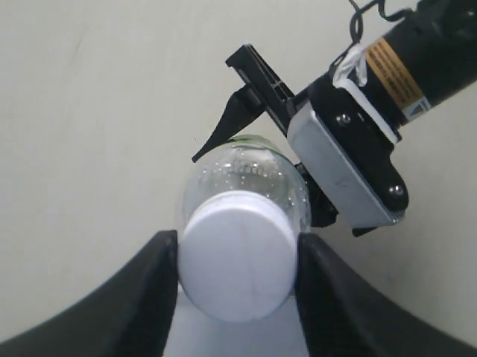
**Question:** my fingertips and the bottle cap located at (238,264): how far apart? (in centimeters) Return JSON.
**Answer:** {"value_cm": 2.1}

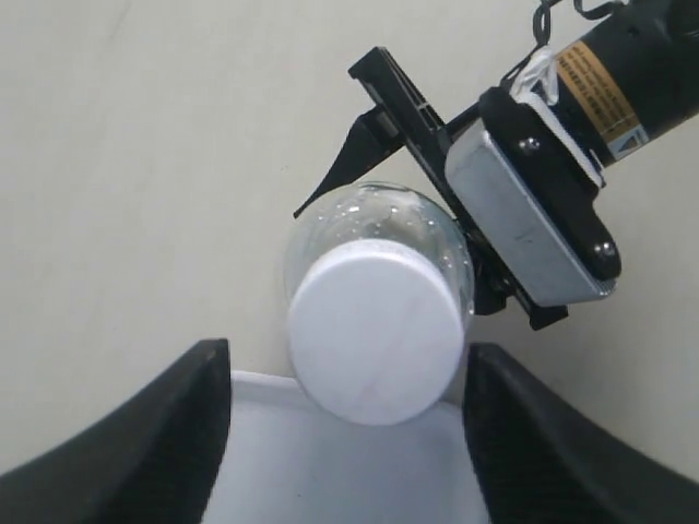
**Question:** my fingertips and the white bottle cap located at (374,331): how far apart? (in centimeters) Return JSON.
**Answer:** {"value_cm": 1.2}

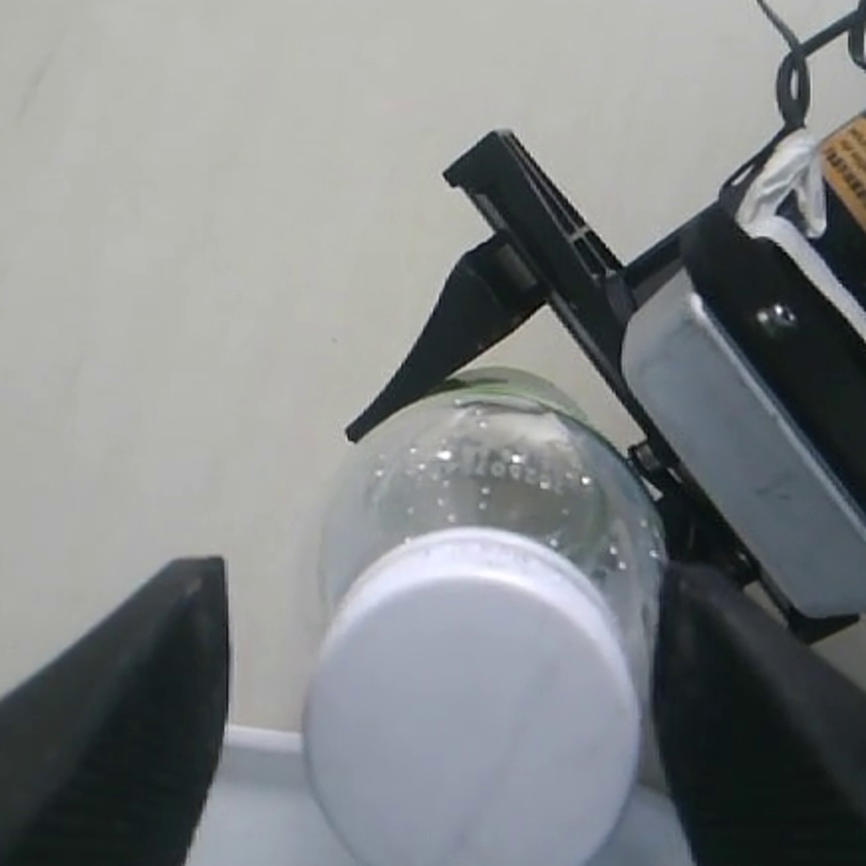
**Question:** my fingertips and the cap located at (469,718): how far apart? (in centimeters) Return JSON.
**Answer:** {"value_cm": 1.0}

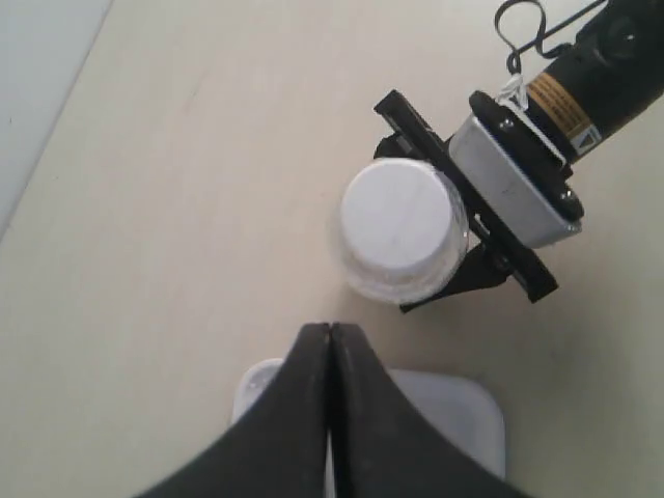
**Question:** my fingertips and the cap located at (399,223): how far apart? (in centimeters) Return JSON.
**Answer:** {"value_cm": 8.0}

